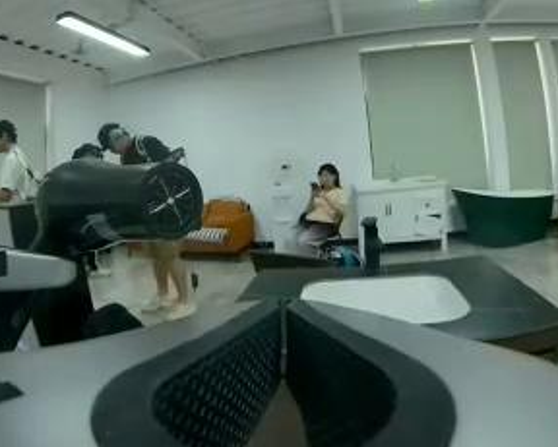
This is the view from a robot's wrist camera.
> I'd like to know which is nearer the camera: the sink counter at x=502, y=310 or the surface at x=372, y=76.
The sink counter at x=502, y=310, by the look of it.
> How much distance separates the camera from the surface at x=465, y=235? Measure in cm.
The camera is 328.8 centimeters from the surface at x=465, y=235.
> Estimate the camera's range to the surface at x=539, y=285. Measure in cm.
The depth is 188.9 centimeters.
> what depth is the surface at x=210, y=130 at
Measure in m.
About 3.694 meters from the camera.
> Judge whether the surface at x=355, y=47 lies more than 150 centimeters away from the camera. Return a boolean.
true
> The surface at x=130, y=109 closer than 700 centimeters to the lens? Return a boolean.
true
